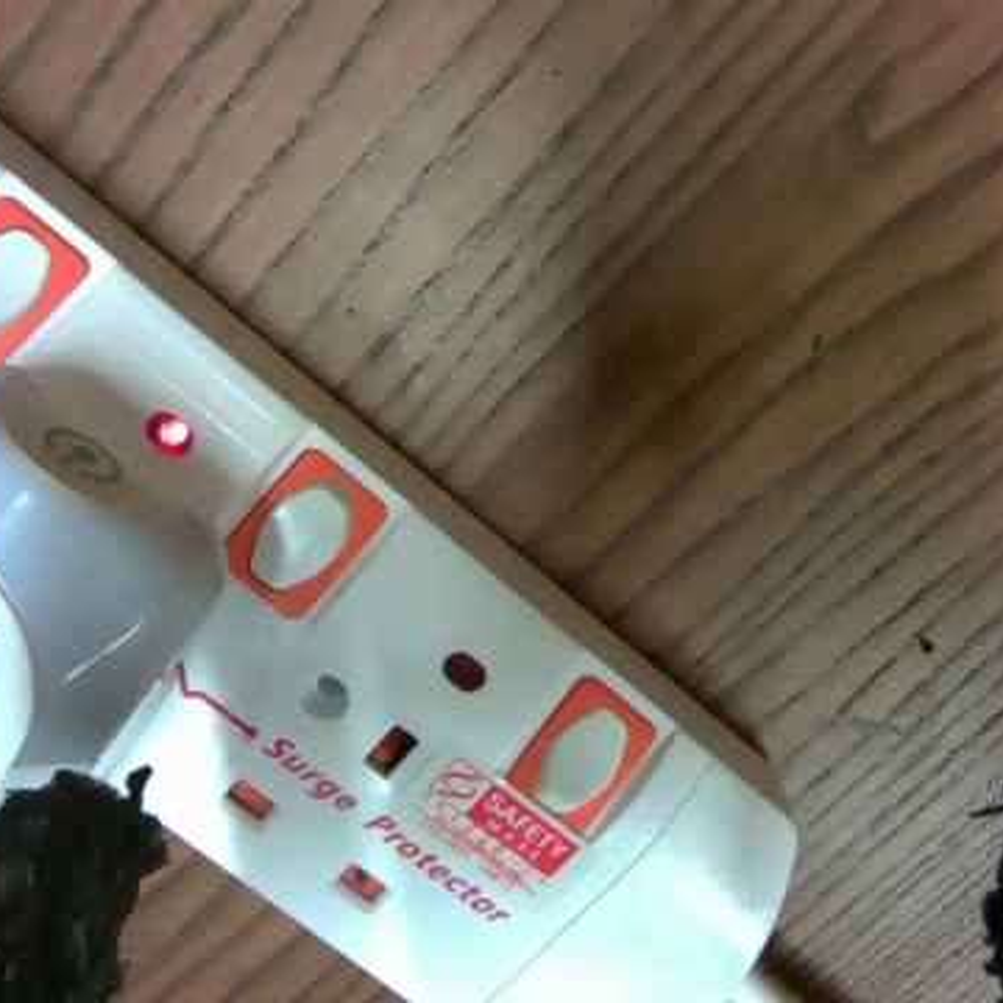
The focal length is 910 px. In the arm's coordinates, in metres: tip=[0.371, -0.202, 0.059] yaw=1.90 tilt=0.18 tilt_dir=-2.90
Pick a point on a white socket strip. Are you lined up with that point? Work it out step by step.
White socket strip: pixel (438, 767)
Going straight down, the gripper lands at: (572, 645)
Error right in the image ≈ -0.021 m
Error up in the image ≈ -0.017 m
Image right, in the arm's axes = (cos(yaw), sin(yaw)) = (cos(1.90), sin(1.90)) = (-0.323, 0.946)
Image up, in the arm's axes = (-sin(yaw), cos(yaw)) = (-0.946, -0.323)
Move = error right × image right + error up × image up = -0.021 × (-0.323, 0.946) + (-0.017) × (-0.946, -0.323) = (0.023, -0.014) m
New position = tip + move = (0.371, -0.202) + (0.023, -0.014) = (0.394, -0.216) m
Length of the move = √(0.023² + (-0.014)²) = 0.027 m
Lined up (within 0.02 m)? 0.027 ≥ 0.02, so no
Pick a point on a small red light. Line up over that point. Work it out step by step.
Small red light: pixel (168, 430)
Going straight down, the gripper lands at: (572, 645)
Error right in the image ≈ -0.058 m
Error up in the image ≈ 0.035 m
Image right, in the arm's axes = (cos(yaw), sin(yaw)) = (cos(1.90), sin(1.90)) = (-0.323, 0.946)
Image up, in the arm's axes = (-sin(yaw), cos(yaw)) = (-0.946, -0.323)
Move = error right × image right + error up × image up = -0.058 × (-0.323, 0.946) + 0.035 × (-0.946, -0.323) = (-0.014, -0.066) m
New position = tip + move = (0.371, -0.202) + (-0.014, -0.066) = (0.357, -0.268) m
Length of the move = √((-0.014)² + (-0.066)²) = 0.067 m
Lined up already (within 0.02 m)? 0.067 ≥ 0.02, so no
